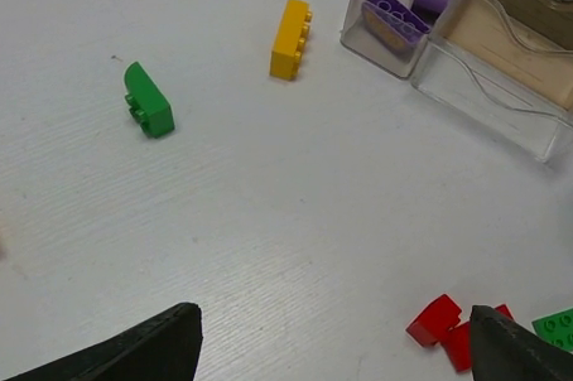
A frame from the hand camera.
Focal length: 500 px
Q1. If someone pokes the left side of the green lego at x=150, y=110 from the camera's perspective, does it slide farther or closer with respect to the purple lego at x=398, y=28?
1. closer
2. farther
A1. 1

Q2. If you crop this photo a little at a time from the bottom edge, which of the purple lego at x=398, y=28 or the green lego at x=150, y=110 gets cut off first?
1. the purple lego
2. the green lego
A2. 2

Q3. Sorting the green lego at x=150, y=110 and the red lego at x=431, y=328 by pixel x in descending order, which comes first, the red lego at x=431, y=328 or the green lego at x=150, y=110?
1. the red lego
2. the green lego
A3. 1

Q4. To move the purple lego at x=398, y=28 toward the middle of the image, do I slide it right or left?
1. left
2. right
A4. 1

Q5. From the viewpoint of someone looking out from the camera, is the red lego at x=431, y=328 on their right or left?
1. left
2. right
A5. 2

